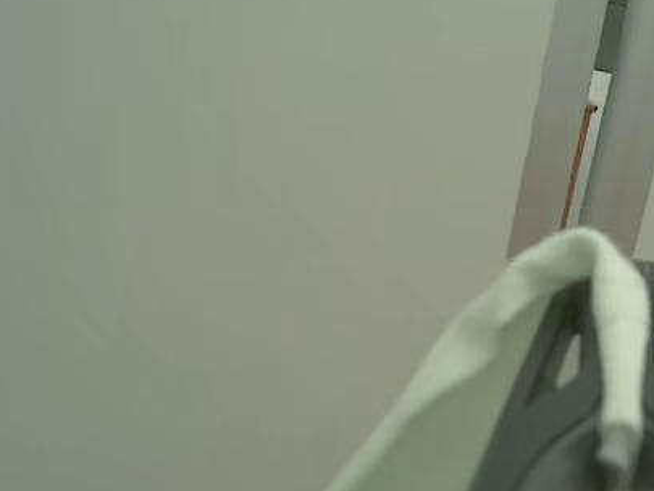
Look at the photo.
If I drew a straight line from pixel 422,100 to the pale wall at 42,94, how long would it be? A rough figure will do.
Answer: 7 inches
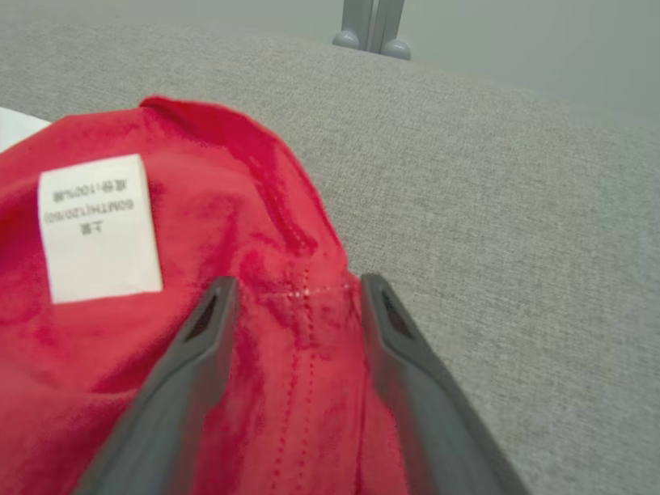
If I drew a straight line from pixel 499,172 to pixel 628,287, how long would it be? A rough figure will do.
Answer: 3 inches
